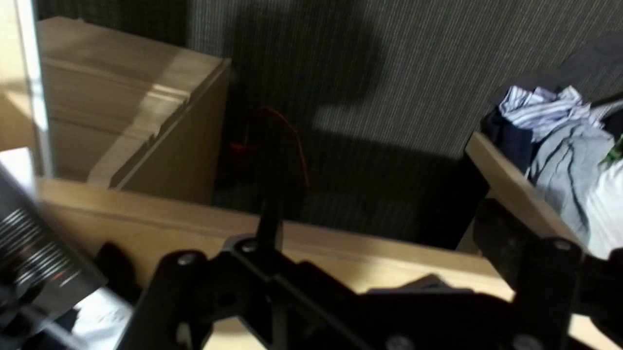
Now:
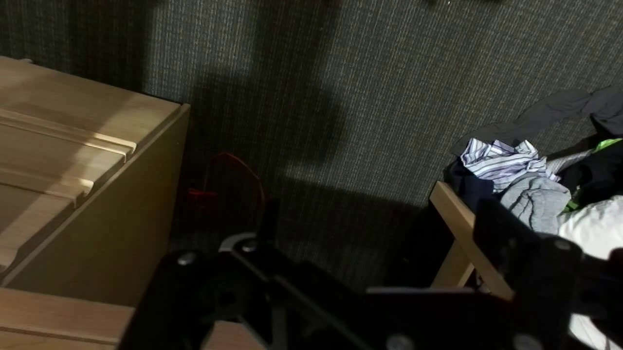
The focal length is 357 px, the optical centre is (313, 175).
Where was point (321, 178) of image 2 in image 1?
[357, 130]
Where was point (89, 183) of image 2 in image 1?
[157, 126]
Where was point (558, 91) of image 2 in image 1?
[609, 33]
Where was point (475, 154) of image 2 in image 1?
[515, 103]
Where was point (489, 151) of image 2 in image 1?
[530, 99]
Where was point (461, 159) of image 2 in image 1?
[500, 108]
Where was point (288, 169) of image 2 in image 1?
[325, 122]
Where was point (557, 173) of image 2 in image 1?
[601, 120]
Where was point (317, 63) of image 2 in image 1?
[354, 12]
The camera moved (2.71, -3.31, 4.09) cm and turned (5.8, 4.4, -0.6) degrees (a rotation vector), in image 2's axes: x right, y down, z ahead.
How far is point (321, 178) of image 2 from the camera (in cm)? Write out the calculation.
Same point in image 1: (357, 130)
Lens distortion: small
Without the rotation = (357, 130) rotated by (-5.8, -4.4, 0.6) degrees = (329, 167)
Shift in y = 167 - 178 = -11 px
Pixels from centre = 167 - 175 = -8 px
Depth = (focal length · move down - pixels from centre · move ahead) / shift = (357 · (-3.31) - (-8) · 4.09) / (-11) = (-1181.67 - (-32.72)) / (-11) = -1148.95 / (-11) = 104.5 cm
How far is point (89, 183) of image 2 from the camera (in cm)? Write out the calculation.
Same point in image 1: (157, 126)
Lens distortion: small
Without the rotation = (157, 126) rotated by (-5.8, -4.4, 0.6) degrees = (125, 159)
Shift in x = 125 - 89 = 36 px
Pixels from centre = 125 - 313 = -188 px
Depth = (focal length · move right - pixels from centre · move ahead) / shift = (357 · 2.71 - (-188) · 4.09) / 36 = (967.47 - (-768.92)) / 36 = 1736.39 / 36 = 48.2 cm
